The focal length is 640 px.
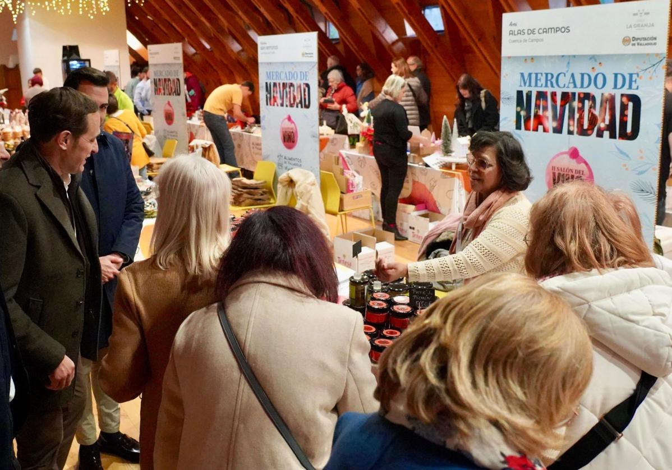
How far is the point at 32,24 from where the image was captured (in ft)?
40.4

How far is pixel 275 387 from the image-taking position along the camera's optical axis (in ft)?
4.32

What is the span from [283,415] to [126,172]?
182cm

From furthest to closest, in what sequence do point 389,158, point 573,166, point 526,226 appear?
point 389,158, point 573,166, point 526,226

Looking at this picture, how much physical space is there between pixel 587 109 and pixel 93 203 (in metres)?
2.24

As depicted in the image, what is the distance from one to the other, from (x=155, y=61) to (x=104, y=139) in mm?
5979

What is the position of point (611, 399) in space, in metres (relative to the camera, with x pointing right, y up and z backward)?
(0.62, -0.37, -1.44)

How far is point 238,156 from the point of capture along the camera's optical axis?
9492mm

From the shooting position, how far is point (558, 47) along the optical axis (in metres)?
3.09

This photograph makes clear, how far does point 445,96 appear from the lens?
9.84 meters

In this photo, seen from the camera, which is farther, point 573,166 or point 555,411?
point 573,166

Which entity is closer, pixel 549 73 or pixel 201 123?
pixel 549 73

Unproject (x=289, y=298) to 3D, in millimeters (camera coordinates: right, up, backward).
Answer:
(-99, -135, -1377)

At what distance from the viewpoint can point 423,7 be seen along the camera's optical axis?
970 centimetres

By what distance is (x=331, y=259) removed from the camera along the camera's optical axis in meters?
1.49

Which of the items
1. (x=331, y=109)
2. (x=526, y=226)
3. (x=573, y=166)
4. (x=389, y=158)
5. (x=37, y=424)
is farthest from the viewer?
(x=331, y=109)

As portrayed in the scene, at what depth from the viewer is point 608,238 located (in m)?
1.63

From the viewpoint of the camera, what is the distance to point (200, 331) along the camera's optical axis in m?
1.39

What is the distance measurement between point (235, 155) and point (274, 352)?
8.46 metres

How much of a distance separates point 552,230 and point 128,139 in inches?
185

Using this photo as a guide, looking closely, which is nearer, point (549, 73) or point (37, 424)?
point (37, 424)

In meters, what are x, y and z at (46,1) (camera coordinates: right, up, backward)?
(-5.48, 4.41, -12.19)

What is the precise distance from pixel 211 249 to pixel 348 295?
109 centimetres
